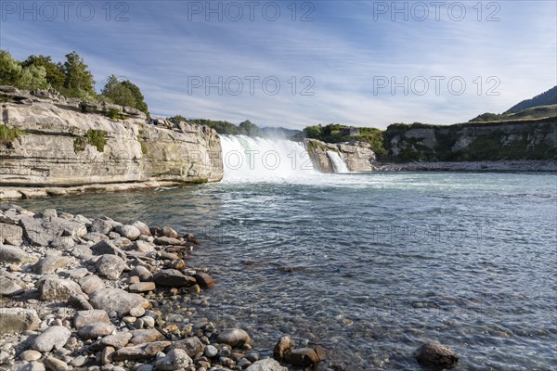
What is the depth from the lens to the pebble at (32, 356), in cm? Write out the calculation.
Edges: (19, 357), (41, 354)
Physical size parallel to the image plane ≈ 33.6 cm
Apparent size = √((41 - 19)² + (357 - 354)²) = 22 px
Focal length ≈ 350 px
Distance = focal length · physical size / apparent size = 350 · 33.6 / 22 = 534.5 cm
